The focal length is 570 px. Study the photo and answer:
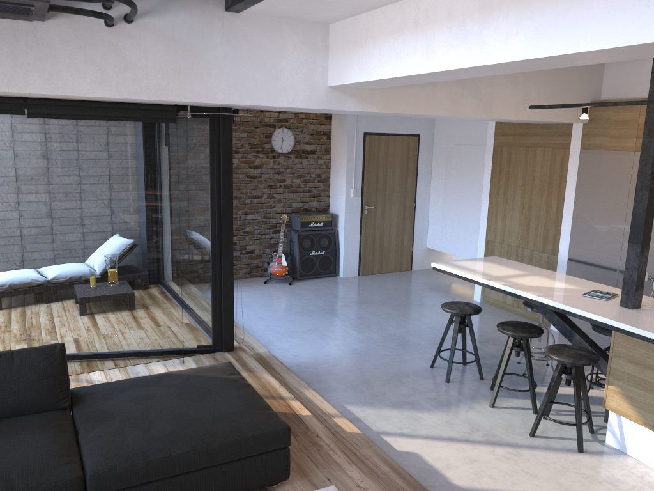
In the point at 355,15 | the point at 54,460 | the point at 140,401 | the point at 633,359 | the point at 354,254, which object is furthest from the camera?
the point at 354,254

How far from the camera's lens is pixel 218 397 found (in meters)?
3.21

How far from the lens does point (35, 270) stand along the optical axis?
449 centimetres

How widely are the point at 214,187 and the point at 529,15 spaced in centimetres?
279

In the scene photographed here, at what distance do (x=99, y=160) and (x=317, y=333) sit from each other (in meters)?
2.79

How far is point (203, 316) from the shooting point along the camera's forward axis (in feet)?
15.9

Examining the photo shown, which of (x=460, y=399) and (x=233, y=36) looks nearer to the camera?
(x=233, y=36)

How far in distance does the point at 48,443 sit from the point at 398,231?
6.65 meters

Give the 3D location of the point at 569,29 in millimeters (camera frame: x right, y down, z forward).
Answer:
(1042, -964, 2434)

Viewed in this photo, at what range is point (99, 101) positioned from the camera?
13.1ft

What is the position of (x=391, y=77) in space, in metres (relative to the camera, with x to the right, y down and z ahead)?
(0.41, -1.12, 3.60)

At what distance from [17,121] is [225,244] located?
180cm

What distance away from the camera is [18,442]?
106 inches

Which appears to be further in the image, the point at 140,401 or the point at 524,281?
the point at 524,281

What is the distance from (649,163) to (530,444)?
2075 mm

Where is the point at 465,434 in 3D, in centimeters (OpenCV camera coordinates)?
(99, 128, 403)

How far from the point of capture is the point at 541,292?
14.4ft

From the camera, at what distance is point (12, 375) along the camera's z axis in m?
2.96

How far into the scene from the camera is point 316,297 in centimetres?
736

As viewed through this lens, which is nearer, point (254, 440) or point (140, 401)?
point (254, 440)

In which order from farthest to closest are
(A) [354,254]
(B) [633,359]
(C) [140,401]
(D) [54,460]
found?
(A) [354,254]
(B) [633,359]
(C) [140,401]
(D) [54,460]

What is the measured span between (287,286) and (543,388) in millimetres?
3951

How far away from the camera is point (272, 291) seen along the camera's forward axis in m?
7.61
